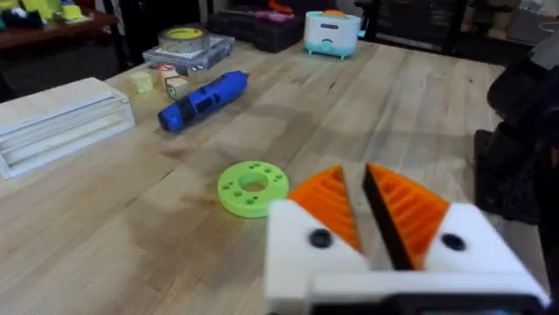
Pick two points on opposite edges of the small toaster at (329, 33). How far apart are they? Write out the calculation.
True span ~ 13.2 cm
Endpoints: (304, 29), (357, 38)
Span in pixels = sqrt((357 - 304)**2 + (38 - 29)**2) = 54 px
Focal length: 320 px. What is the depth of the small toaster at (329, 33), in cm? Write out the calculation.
Distance from the camera = focal length * true span / span in pixels = 320 * 13.2 / 54 = 78.2 cm
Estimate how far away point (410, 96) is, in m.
0.65
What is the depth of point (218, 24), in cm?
84.7
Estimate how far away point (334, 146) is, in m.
0.50
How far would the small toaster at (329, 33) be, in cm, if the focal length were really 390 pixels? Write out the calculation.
Distance from the camera = focal length * true span / span in pixels = 390 * 13.2 / 54 = 95.3 cm
